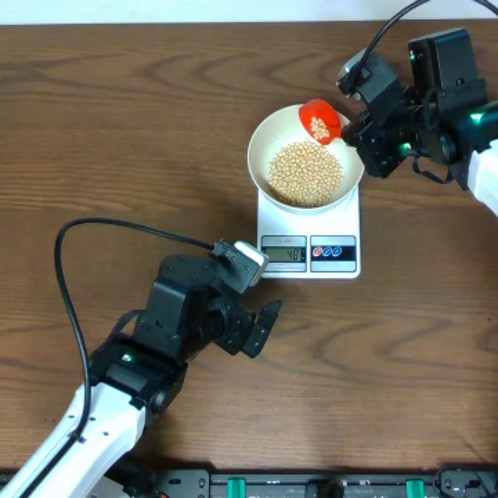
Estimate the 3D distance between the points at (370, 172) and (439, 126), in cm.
14.8
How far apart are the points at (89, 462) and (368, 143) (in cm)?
44.7
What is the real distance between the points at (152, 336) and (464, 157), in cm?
34.5
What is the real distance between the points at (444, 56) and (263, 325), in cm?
35.7
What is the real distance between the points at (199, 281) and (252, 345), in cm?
16.8
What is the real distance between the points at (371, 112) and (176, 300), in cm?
33.1
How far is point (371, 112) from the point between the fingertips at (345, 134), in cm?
8.5
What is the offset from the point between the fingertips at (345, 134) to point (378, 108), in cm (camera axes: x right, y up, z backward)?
2.9, 1.6, 8.4
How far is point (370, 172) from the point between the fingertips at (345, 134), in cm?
9.4
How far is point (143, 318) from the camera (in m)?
0.62
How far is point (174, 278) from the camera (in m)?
0.61
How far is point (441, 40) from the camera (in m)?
0.61
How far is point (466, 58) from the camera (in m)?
0.62
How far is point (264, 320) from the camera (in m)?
0.75
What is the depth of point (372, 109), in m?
0.75
